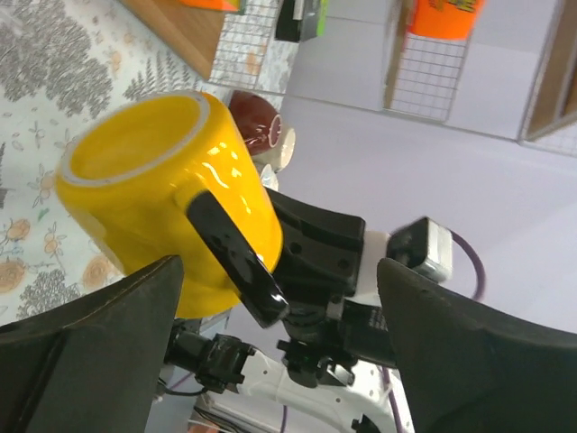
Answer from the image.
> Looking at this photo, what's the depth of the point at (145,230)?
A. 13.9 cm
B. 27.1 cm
A
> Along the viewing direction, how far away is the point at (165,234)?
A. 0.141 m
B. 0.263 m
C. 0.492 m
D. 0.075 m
A
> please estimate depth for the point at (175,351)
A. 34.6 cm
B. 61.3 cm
B
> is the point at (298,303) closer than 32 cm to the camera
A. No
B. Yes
B
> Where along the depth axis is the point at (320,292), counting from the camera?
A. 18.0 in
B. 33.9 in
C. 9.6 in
C
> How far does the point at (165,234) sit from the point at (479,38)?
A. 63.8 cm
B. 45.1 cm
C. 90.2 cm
C
